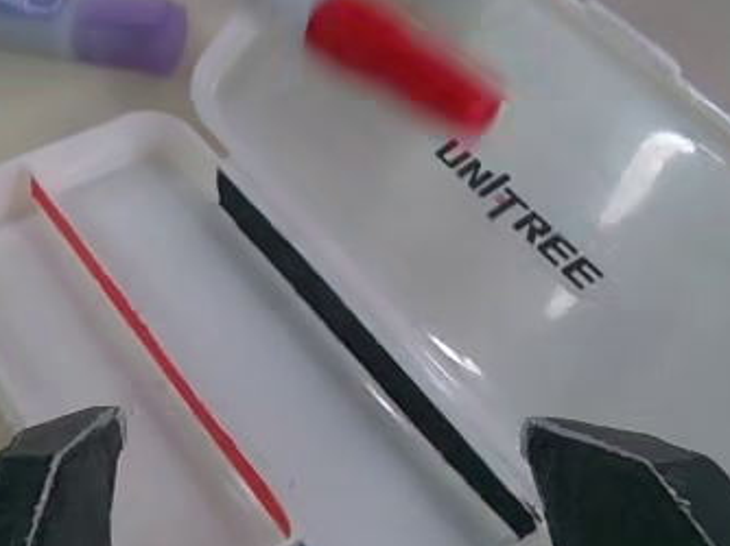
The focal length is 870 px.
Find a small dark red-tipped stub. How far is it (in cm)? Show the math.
Location: (355, 29)
Endpoints: (318, 8), (500, 108)
Apparent size = √((500 - 318)² + (108 - 8)²) = 208 px
Real size ≈ 3.7 cm
Depth = focal length · real size / apparent size = 870 · 3.7 / 208 = 15.5 cm
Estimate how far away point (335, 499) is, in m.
0.21
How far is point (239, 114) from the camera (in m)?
0.25
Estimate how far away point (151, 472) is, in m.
0.21
